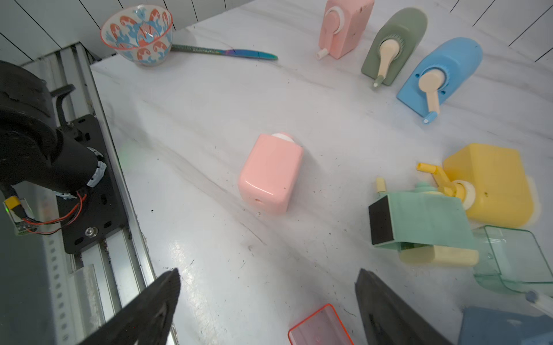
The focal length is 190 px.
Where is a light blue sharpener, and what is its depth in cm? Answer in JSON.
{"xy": [442, 71], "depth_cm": 25.1}
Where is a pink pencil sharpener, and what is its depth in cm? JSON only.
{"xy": [269, 171], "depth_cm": 19.9}
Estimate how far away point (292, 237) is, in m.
0.239
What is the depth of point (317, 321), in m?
0.205
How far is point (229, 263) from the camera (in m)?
0.228
